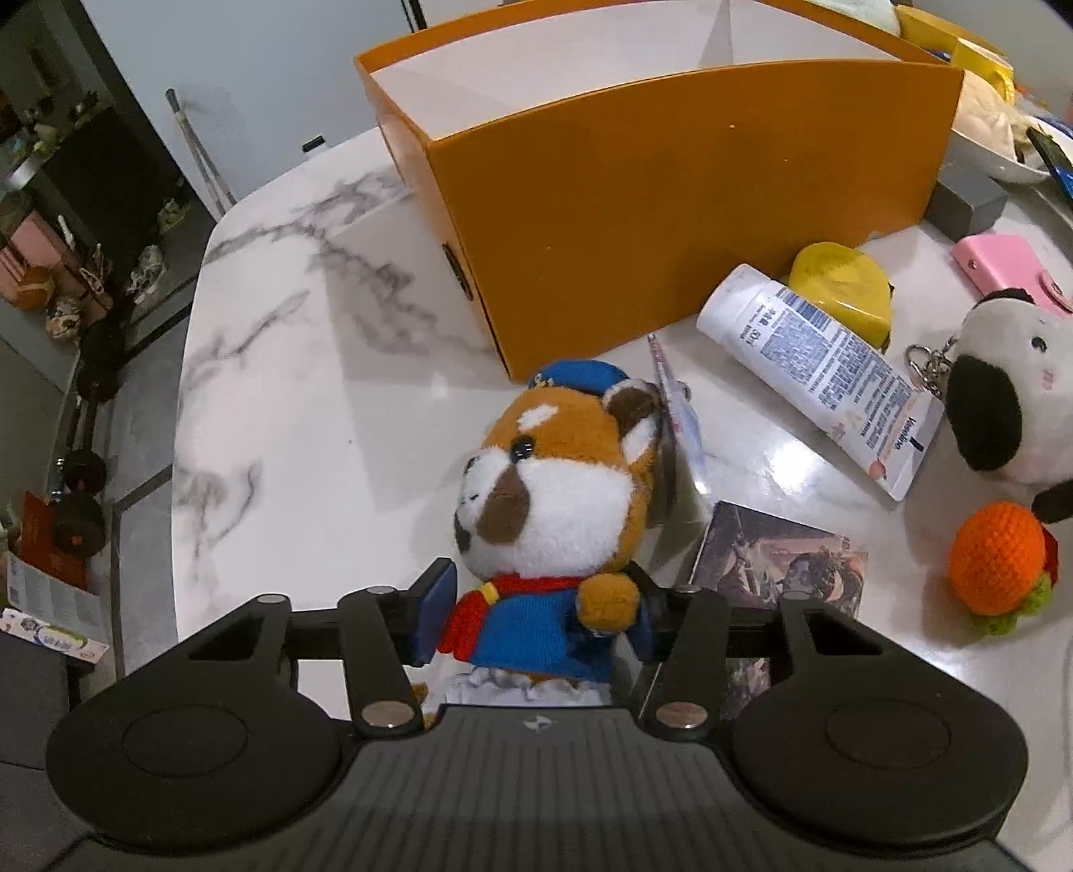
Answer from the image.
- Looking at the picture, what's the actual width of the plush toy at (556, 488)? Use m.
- around 0.047 meters
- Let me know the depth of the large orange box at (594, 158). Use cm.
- around 12.6 centimeters
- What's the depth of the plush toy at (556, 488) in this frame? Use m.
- around 0.117 meters
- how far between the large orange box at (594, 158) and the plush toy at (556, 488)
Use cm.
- around 9.4 centimeters
